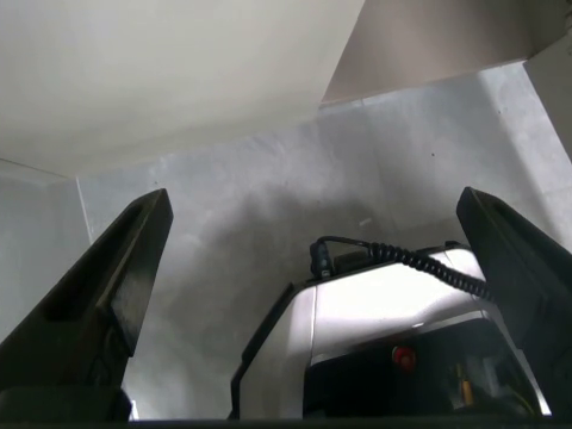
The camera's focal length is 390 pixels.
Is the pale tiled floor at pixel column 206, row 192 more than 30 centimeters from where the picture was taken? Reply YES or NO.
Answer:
YES.
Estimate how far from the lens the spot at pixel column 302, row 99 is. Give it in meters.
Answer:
~0.51 meters.
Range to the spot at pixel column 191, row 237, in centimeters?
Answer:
~71 centimeters.
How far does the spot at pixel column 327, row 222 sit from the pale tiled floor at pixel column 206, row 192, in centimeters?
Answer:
~23 centimeters.
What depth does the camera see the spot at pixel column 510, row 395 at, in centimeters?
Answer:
~48 centimeters.
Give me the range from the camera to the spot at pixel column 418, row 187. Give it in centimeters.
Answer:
~75 centimeters.
